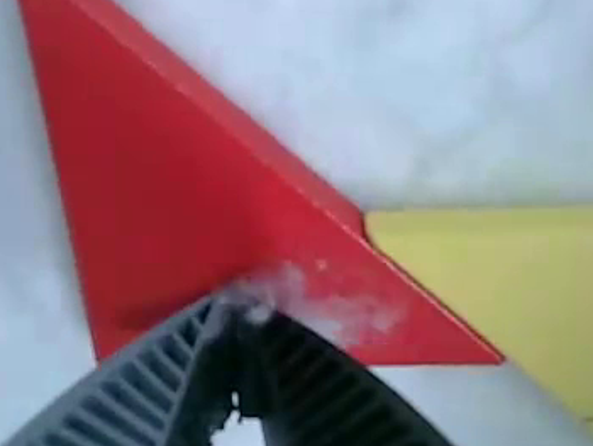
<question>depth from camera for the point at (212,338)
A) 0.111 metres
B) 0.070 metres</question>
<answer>A</answer>
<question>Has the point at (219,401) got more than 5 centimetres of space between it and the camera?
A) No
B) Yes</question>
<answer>B</answer>
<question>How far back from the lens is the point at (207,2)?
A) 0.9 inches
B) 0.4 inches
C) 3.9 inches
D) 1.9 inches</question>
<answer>C</answer>
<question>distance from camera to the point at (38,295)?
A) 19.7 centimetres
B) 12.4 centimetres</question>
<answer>B</answer>
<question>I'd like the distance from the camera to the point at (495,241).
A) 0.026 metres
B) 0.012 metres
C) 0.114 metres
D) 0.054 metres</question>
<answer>C</answer>
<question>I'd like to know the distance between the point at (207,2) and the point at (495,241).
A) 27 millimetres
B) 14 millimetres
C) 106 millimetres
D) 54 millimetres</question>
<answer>D</answer>
